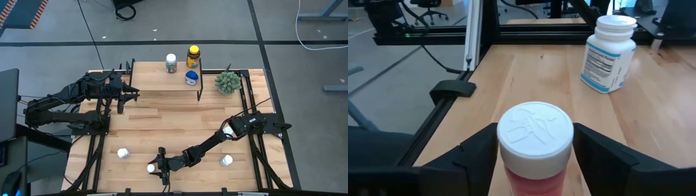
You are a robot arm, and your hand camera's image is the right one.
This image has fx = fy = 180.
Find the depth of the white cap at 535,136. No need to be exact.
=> 3 in
